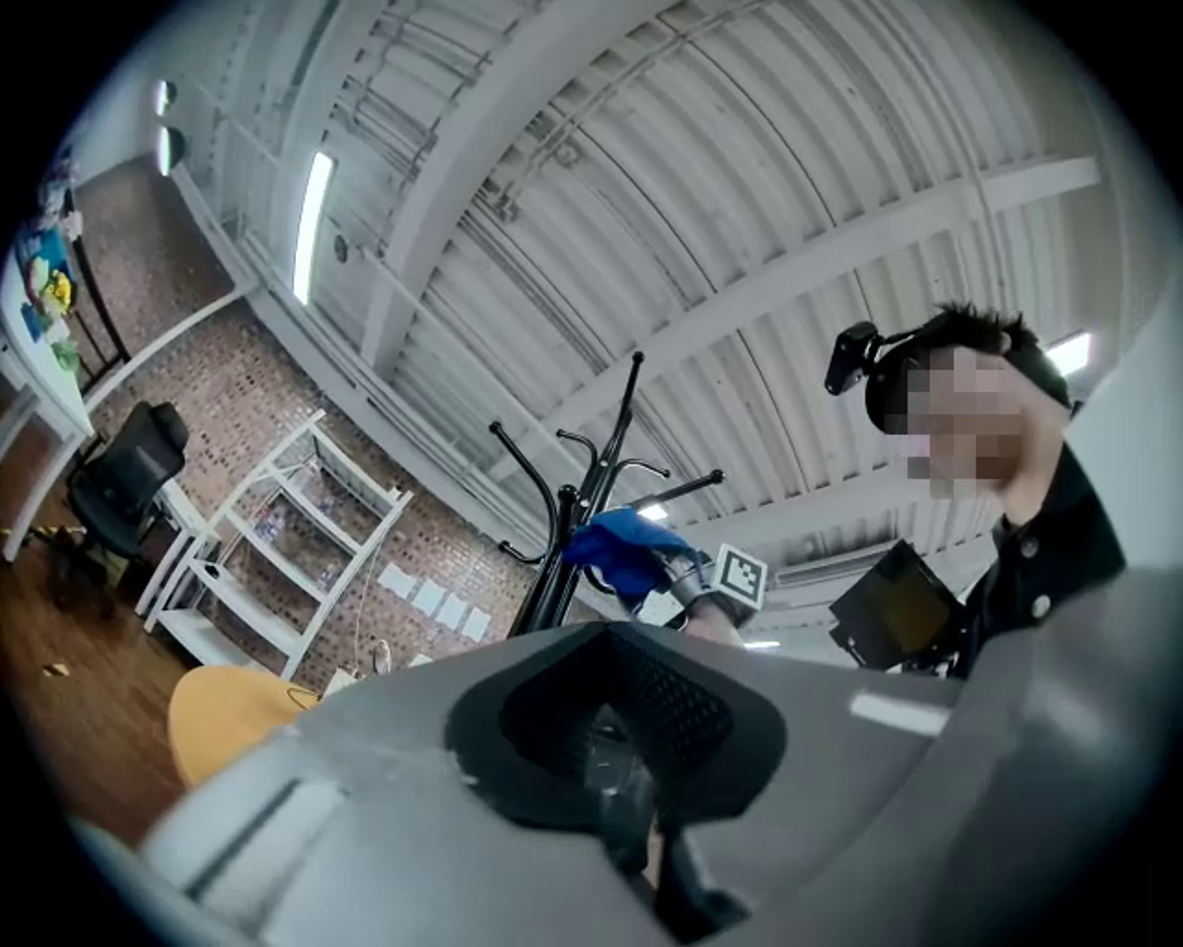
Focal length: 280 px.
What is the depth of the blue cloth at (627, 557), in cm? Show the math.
Physical span ≈ 9.4 cm
Opposite edges: (609, 583), (653, 524)
Span in pixels = √((653 − 609)² + (583 − 524)²) = 74 px
Distance = focal length × physical span / span in pixels = 280 × 9.4 / 74 = 35.6 cm
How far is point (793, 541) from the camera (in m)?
2.543
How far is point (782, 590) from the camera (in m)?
2.659
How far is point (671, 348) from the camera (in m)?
1.431
